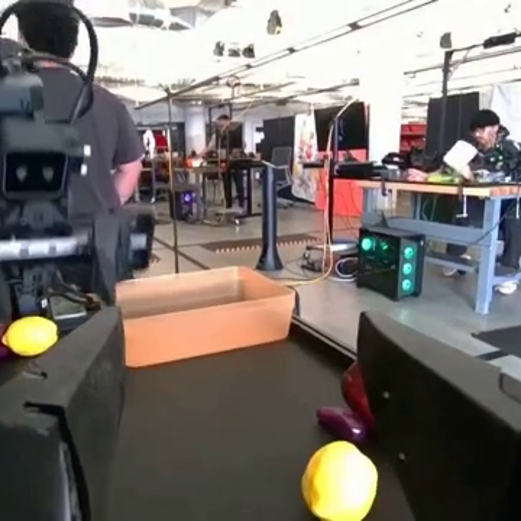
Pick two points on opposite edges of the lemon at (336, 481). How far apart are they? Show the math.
Physical size ≈ 5.3 cm
Edges: (301, 481), (377, 481)
Apparent size = 377 - 301 = 76 px
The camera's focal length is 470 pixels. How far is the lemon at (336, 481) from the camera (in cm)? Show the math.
Depth = focal length × physical size / apparent size = 470 × 5.3 / 76 = 32.8 cm
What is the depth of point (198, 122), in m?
5.339
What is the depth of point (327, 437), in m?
0.440
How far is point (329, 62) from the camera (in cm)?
497.5
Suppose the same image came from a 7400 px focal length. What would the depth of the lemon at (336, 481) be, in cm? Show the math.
Depth = focal length × physical size / apparent size = 7400 × 5.3 / 76 = 516.1 cm
